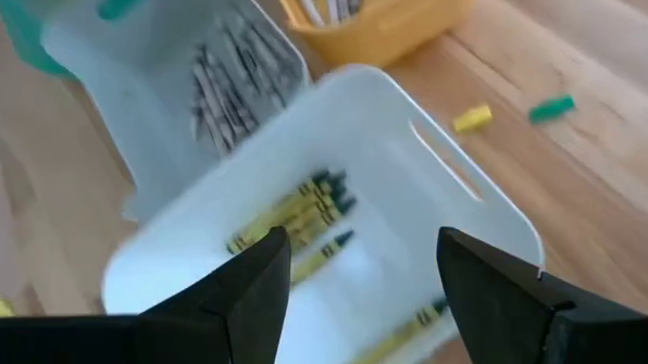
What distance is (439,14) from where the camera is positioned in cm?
23.4

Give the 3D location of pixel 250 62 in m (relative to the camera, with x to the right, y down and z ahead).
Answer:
(-0.065, -0.107, 0.317)

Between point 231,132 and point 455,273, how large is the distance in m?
0.251

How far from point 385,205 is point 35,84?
425 millimetres

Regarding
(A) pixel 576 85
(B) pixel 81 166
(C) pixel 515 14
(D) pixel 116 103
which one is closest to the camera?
(A) pixel 576 85

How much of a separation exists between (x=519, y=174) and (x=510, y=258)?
173 mm

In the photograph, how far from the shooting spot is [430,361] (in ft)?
0.703

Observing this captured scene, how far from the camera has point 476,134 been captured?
245 millimetres

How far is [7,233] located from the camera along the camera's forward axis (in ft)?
1.172

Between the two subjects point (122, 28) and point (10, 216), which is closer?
point (122, 28)

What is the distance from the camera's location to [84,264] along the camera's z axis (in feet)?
1.044

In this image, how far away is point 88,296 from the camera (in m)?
0.308

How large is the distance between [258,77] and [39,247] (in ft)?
0.860

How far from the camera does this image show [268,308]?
0.080 metres

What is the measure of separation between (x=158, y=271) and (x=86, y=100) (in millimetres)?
255

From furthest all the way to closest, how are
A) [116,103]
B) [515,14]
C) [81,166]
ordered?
[81,166]
[116,103]
[515,14]

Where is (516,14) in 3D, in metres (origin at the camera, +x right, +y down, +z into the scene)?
(0.147, -0.127, 0.260)

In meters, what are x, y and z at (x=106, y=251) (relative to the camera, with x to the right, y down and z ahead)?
(-0.191, 0.061, 0.315)

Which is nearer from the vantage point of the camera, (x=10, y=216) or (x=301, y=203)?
(x=301, y=203)

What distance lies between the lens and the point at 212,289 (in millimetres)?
66

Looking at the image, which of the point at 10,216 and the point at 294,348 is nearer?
the point at 294,348

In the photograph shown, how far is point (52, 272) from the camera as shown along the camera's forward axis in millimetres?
326

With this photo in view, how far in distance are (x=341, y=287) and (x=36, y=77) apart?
0.428 meters
